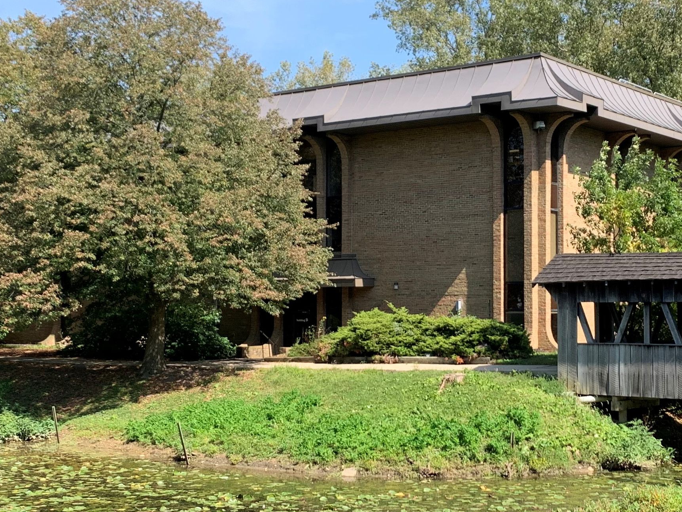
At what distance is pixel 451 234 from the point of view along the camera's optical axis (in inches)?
1358

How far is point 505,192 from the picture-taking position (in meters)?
33.2

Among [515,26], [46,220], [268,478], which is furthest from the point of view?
[515,26]

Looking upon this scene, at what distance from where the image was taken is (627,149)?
35.4 m

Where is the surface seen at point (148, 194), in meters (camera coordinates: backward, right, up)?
(-27.49, -5.07, 1.62)

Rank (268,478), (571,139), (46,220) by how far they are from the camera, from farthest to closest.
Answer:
(571,139) → (46,220) → (268,478)

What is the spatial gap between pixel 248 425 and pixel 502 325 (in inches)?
337

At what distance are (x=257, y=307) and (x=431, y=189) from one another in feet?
26.3

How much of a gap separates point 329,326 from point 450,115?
363 inches

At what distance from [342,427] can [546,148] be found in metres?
12.8

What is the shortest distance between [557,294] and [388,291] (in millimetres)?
11310

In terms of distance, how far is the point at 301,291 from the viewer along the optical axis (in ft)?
101

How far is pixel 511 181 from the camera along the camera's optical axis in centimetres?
3323

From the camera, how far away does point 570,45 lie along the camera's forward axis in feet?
164

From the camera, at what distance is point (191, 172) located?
28179 millimetres

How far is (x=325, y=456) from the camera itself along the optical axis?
2344cm

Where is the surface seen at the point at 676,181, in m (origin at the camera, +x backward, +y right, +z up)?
(-33.52, 11.41, 2.53)

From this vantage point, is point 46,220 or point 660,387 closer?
point 660,387

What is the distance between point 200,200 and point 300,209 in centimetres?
385

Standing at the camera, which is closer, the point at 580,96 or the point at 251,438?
the point at 251,438

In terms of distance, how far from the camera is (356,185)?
122 feet

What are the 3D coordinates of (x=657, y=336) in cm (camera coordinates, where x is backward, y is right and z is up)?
(-2625, 845, -215)

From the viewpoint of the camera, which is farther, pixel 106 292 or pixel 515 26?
pixel 515 26
